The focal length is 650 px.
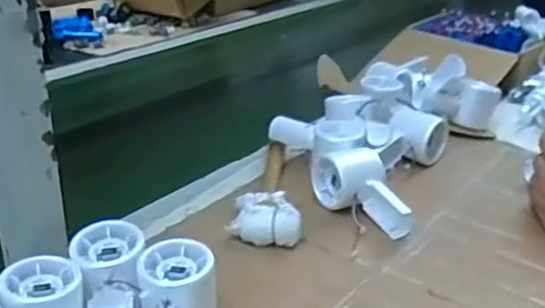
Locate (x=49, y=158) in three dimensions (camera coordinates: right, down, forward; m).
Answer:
(-0.182, 0.004, 0.532)

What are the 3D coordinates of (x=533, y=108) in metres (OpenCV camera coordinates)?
(0.377, -0.066, 0.944)

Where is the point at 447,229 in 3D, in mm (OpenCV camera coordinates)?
(181, 78, 674)

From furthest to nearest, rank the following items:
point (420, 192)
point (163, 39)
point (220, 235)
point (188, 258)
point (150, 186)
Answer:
point (150, 186) → point (163, 39) → point (420, 192) → point (220, 235) → point (188, 258)

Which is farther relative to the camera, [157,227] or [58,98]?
[58,98]

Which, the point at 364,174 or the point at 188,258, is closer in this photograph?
the point at 188,258

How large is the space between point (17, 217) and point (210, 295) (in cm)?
17.7

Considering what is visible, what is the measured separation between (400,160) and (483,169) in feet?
0.362

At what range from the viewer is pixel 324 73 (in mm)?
1020

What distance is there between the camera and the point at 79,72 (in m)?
1.144

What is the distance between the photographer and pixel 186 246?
517mm

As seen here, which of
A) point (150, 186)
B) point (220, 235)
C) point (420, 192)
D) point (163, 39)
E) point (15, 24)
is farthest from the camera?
point (150, 186)

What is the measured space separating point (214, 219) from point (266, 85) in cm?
136.7

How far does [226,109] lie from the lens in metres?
1.795

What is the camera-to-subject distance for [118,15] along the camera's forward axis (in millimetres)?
1385

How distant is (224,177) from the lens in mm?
788

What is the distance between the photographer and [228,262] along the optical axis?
59.2 centimetres

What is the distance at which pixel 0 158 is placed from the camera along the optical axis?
517mm

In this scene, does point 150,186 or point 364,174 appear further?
point 150,186

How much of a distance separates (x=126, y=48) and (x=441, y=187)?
706 millimetres

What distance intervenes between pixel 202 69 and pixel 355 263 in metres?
1.172

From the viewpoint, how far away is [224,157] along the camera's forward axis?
178.0 centimetres

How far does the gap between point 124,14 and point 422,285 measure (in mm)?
1008
